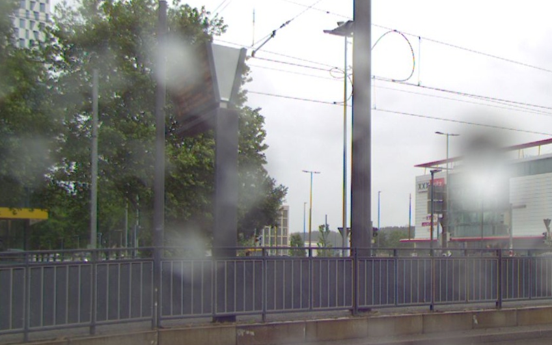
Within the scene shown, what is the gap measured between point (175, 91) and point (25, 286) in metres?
3.64

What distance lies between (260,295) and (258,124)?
32427mm

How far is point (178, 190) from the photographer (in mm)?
36640

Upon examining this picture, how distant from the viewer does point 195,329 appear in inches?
313

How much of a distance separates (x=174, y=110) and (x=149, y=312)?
10.7 feet

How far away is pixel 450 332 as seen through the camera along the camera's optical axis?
29.5 feet

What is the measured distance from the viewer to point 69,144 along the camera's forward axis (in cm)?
3624

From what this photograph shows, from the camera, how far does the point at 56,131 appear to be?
113ft

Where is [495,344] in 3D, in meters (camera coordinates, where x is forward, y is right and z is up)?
(9.92, 3.57, -2.66)

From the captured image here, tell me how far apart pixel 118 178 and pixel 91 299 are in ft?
104

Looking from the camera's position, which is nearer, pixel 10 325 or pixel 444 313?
pixel 10 325

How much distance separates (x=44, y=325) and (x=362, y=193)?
188 inches

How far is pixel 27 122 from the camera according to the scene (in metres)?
35.0

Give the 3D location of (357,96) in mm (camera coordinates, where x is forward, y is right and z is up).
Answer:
(9990, 1266, 1118)

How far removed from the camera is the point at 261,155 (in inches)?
1612

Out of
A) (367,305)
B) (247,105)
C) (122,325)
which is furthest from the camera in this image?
(247,105)

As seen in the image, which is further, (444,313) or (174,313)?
(444,313)

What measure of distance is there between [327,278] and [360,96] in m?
2.78

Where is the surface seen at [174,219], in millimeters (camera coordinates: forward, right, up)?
(37928, -5834, -2684)

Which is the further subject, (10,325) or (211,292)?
(211,292)

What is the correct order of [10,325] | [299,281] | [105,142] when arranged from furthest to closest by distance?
1. [105,142]
2. [299,281]
3. [10,325]

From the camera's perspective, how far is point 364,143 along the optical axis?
9.78m

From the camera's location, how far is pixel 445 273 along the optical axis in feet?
32.3
